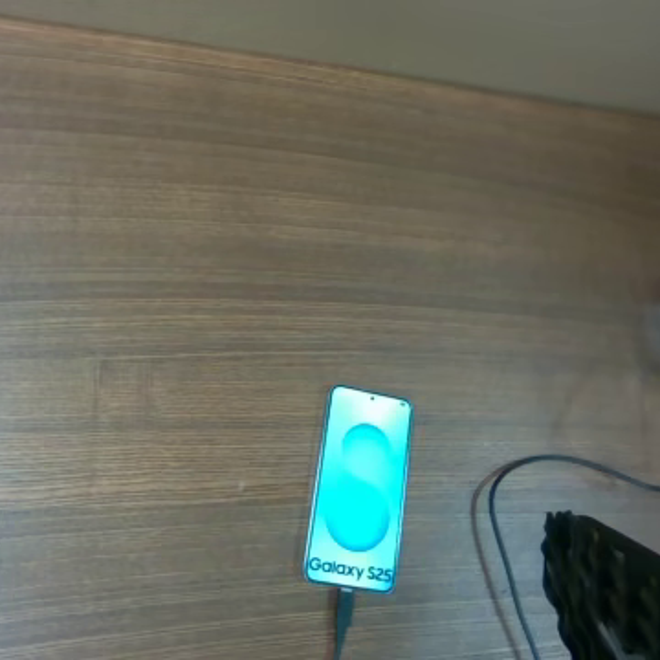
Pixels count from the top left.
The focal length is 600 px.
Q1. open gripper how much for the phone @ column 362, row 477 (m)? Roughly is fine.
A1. 0.07

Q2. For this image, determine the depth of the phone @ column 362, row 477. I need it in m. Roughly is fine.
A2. 0.45

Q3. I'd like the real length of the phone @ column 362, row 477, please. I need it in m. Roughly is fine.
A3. 0.14

